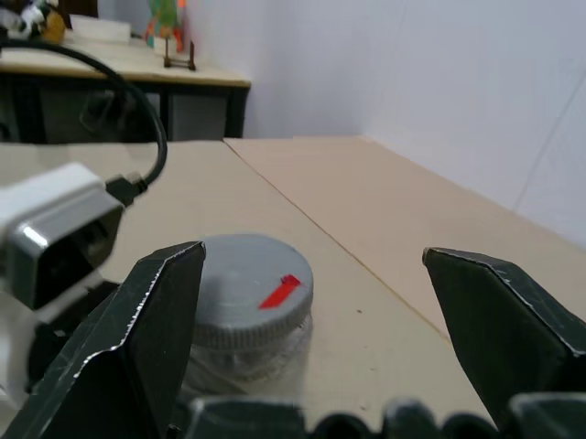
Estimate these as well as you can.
please estimate depth for the lid @ (244, 279)
(in centimeters) -> 13.4
whats closer to the camera the surface at (576, 246) or the surface at (542, 330) -> surface at (542, 330)
What distance separates the surface at (514, 337) from the camera? (in centimeters) -> 6.7
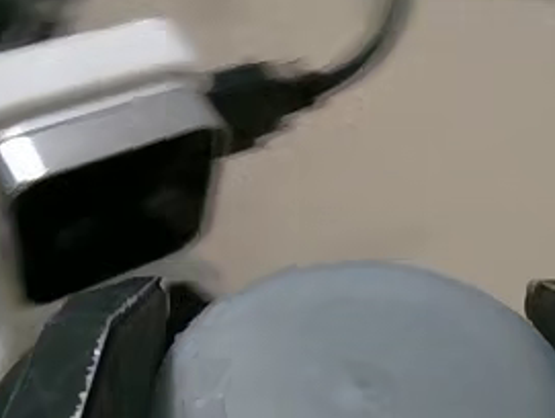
please estimate depth for the lid @ (359, 414)
(in centimeters) -> 7.8
whats closer to the camera the surface at (162, 386) or the surface at (3, 265) -> surface at (162, 386)
What distance separates the surface at (263, 330) from the camera? (in centimeters) -> 8.8
